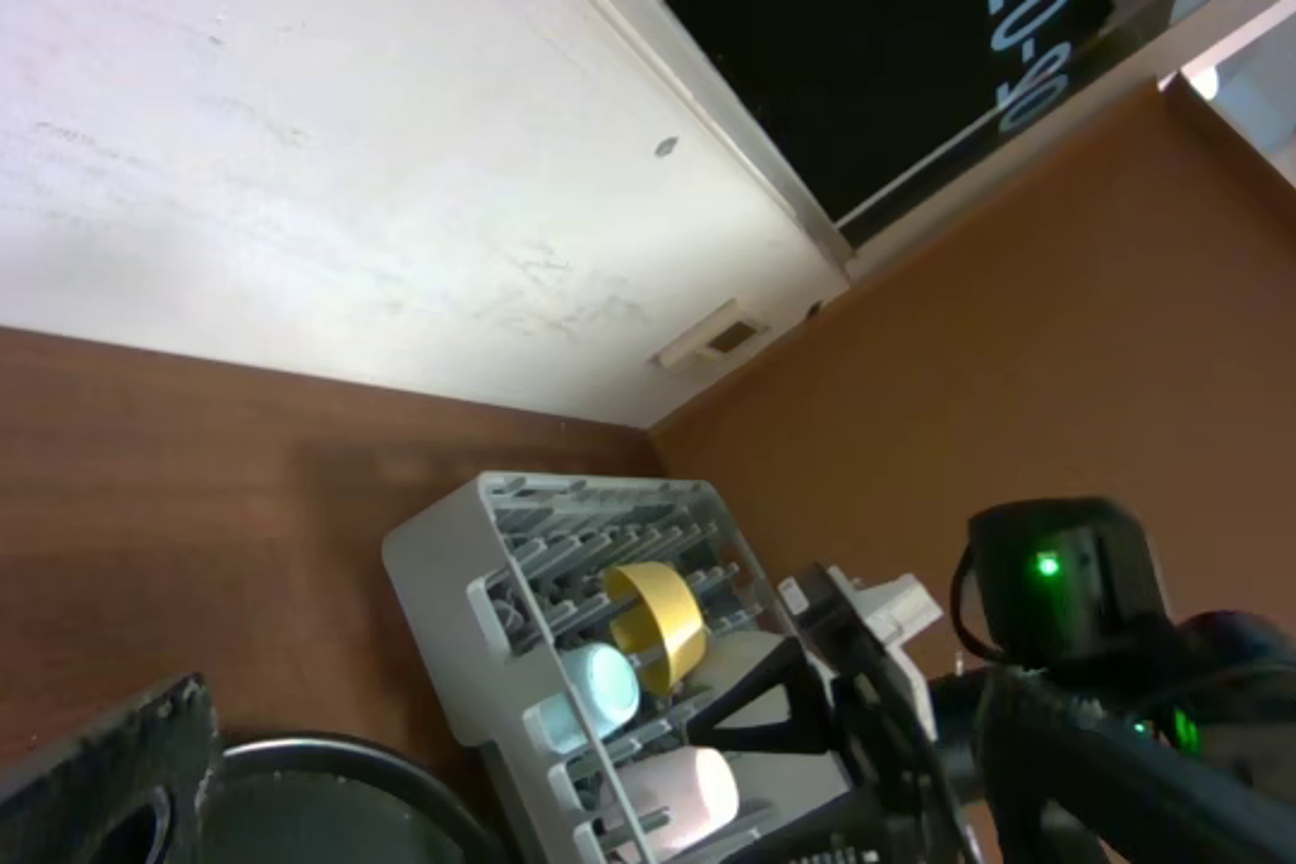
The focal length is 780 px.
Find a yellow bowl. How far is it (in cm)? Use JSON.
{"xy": [666, 622], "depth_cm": 65.6}
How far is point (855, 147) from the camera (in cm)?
83.7
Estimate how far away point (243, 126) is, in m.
0.41
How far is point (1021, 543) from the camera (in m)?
0.34
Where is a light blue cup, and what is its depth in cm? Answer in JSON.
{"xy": [596, 668], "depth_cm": 54.4}
